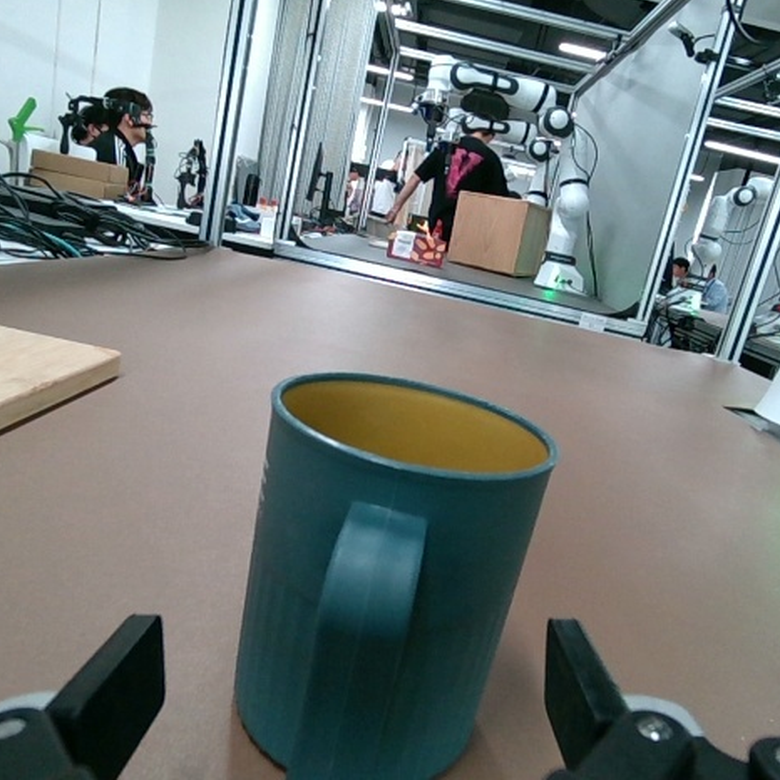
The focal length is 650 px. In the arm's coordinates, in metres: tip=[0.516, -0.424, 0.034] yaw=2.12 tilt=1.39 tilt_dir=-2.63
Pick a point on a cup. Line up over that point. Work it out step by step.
Cup: pixel (402, 491)
Spot straight below the gripper: (328, 770)
Gap right in the image ≈ 0.003 m
Gap up in the image ≈ -0.011 m (as if seen from straight overhead; perspective puts the point's pixel above the landing spot)
Image right, in the arm's axes = (cos(yaw), sin(yaw)) = (cos(2.12), sin(2.12)) = (-0.522, 0.853)
Image up, in the arm's axes = (-sin(yaw), cos(yaw)) = (-0.853, -0.522)
Move = gap right · image right + gap up · image up = 0.003 · (-0.522, 0.853) + (-0.011) · (-0.853, -0.522) = (0.008, 0.008) m
New position = tip + move = (0.516, -0.424) + (0.008, 0.008) = (0.524, -0.416) m
Length of the move = √(0.008² + 0.008²) = 0.011 m
Lined up already (within 0.02 m)? 0.011 < 0.02, so yes
